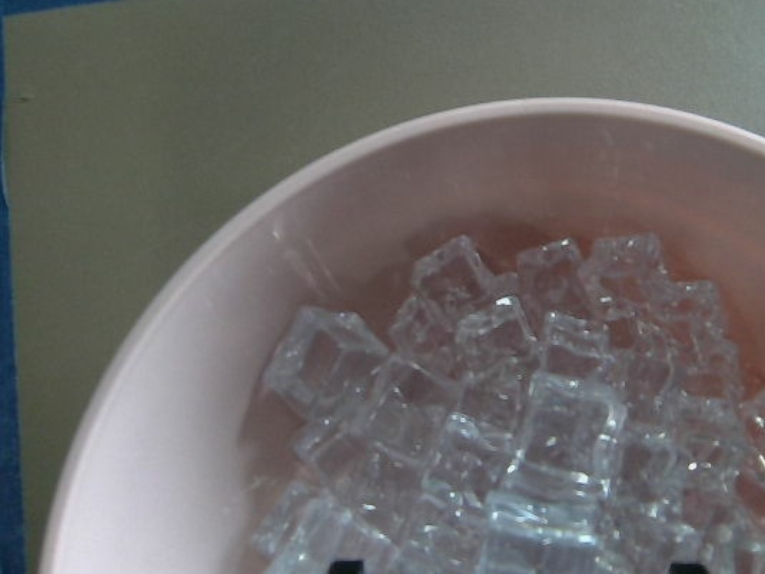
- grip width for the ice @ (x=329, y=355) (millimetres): 27
